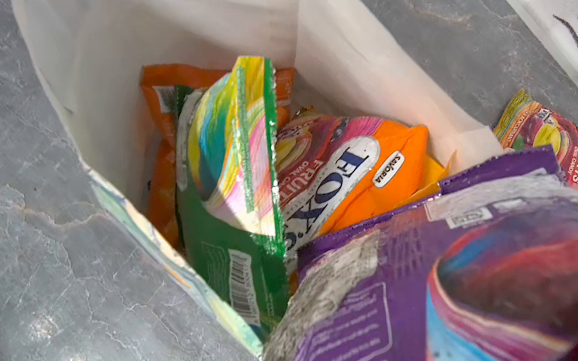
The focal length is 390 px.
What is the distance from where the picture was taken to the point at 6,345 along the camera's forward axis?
1.227 ft

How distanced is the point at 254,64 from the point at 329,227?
0.086m

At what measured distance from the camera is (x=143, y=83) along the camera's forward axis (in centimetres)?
28.1

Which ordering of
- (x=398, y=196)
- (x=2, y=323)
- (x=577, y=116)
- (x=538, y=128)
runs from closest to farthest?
(x=398, y=196) < (x=2, y=323) < (x=538, y=128) < (x=577, y=116)

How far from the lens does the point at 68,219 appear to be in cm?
40.6

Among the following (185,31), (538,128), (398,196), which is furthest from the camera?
(538,128)

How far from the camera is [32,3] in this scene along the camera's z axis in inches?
7.00

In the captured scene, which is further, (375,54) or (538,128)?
(538,128)

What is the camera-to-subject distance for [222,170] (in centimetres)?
19.0

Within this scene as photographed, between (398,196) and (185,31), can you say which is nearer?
(398,196)

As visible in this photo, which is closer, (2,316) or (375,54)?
(375,54)

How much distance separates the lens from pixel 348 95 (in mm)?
280

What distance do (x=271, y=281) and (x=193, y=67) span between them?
175mm

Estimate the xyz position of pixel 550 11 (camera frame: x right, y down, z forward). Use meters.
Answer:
(0.335, -0.201, 0.481)

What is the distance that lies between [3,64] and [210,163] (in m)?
0.360

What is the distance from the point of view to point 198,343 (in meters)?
0.379

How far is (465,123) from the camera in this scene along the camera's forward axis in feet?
0.693

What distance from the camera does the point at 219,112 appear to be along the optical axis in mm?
188

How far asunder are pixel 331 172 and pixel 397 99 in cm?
5.8

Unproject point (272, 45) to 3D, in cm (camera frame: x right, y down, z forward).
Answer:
(-0.9, -8.9, 29.5)

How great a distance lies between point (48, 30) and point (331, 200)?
146mm

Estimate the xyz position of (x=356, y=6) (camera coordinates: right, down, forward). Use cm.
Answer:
(3.8, -8.6, 21.5)

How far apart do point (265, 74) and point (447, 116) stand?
10.5cm
